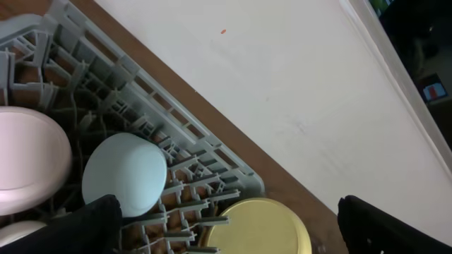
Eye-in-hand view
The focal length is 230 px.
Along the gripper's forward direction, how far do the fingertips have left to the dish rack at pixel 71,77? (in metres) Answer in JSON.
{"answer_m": 0.274}
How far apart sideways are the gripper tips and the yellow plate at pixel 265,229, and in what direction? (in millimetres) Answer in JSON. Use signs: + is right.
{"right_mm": 64}
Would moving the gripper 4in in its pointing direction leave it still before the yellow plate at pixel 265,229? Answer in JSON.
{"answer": true}
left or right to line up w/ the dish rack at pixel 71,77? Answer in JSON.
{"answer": "left"}
